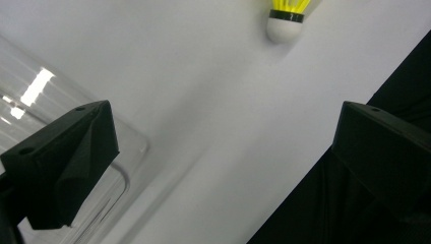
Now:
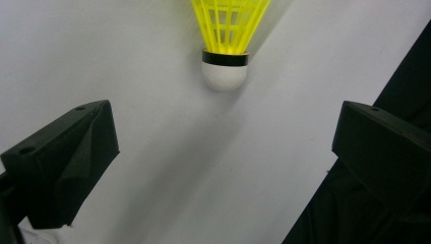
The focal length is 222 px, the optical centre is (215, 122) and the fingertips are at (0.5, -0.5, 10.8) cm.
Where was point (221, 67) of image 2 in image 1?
[285, 21]
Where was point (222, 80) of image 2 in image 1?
[283, 32]
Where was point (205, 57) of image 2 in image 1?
[272, 14]
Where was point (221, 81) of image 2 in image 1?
[282, 32]
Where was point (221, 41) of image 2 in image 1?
[288, 2]
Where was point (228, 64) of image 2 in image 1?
[290, 19]
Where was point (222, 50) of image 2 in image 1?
[287, 8]
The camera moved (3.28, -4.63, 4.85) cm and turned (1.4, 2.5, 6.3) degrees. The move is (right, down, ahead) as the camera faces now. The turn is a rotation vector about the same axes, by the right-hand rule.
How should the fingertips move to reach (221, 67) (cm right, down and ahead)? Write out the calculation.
Match in image 1: (285, 21)
Lens distortion: small
Corrected for the turn = (285, 21) rotated by (-1.4, -2.5, -6.3) degrees = (263, 22)
Shift in y = 22 - 67 = -45 px
Pixels from centre = 22 - 122 = -100 px
Depth = (focal length × move down - pixels from centre × move ahead) / shift = (222 × (-4.63) - (-100) × 4.85) / (-45) = (-1027.86 - (-485)) / (-45) = -542.86 / (-45) = 12.1 cm
Right of the camera = (x - centre x) × depth / focal length = (221 - 215) × 12.1 / 222 = 0.3 cm
Down from the camera = (y - centre y) × depth / focal length = (67 - 122) × 12.1 / 222 = -3.0 cm
From the fingertips = (right, down, depth) - fingertips = (0.3, -3.0, 12.1) - (0.5, -0.5, 10.8) = (-0.2, -2.5, 1.3) cm
Is that point where the fingertips would close? no
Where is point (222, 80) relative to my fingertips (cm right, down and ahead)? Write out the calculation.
Match in image 1: (283, 32)
Lens distortion: small
Corrected for the turn = (283, 32) rotated by (-1.4, -2.5, -6.3) degrees = (262, 33)
Shift in y = 33 - 80 = -47 px
Pixels from centre = 33 - 122 = -89 px
Depth = (focal length × move down - pixels from centre × move ahead) / shift = (222 × (-4.63) - (-89) × 4.85) / (-47) = (-1027.86 - (-431.65)) / (-47) = -596.21 / (-47) = 12.7 cm
Right of the camera = (x - centre x) × depth / focal length = (222 - 215) × 12.7 / 222 = 0.4 cm
Down from the camera = (y - centre y) × depth / focal length = (80 - 122) × 12.7 / 222 = -2.4 cm
From the fingertips = (right, down, depth) - fingertips = (0.4, -2.4, 12.7) - (0.5, -0.5, 10.8) = (-0.1, -1.9, 1.9) cm
Is that point where the fingertips would close? no
